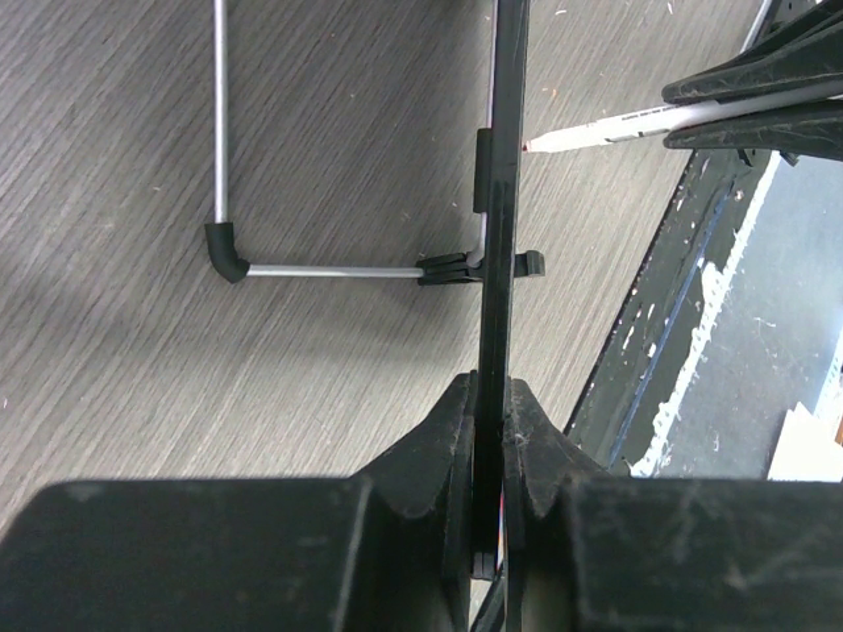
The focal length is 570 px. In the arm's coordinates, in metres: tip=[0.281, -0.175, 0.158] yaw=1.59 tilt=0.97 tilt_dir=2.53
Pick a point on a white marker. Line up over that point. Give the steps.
White marker: at (644, 124)
Where the gripper would land: (279, 323)
Gap right in the image ≈ 0.102 m
Gap up in the image ≈ 0.083 m
Image right, in the arm's axes = (cos(yaw), sin(yaw)) = (cos(1.59), sin(1.59)) = (-0.019, 1.000)
Image up, in the arm's axes = (-sin(yaw), cos(yaw)) = (-1.000, -0.019)
Move = gap right × image right + gap up × image up = 0.102 × (-0.019, 1.000) + 0.083 × (-1.000, -0.019) = (-0.085, 0.100) m
Target = tip + move = (0.281, -0.175) + (-0.085, 0.100) = (0.196, -0.075) m
Distance to move = √((-0.085)² + 0.100²) = 0.131 m
Lined up before the move (within 0.02 m)? 0.131 ≥ 0.02, so no
